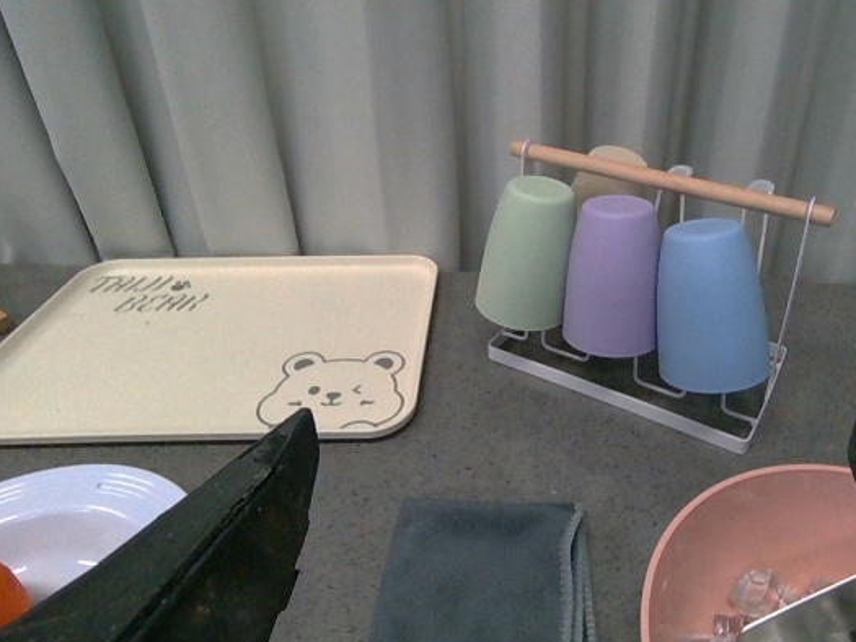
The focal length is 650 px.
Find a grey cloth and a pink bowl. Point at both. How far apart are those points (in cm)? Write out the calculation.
Grey cloth: pixel (481, 584), depth ≈ 37.2 cm
Pink bowl: pixel (762, 567), depth ≈ 34.5 cm
Offset across the image ≈ 15.3 cm
Depth offset = 37.2 - 34.5 = 2.7 cm
Distance = √(offset across the image² + depth offset²) = √(15.3² + 2.7²) = 15.5 cm
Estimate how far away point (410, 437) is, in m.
0.49
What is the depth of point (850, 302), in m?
0.65
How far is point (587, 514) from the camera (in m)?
0.43
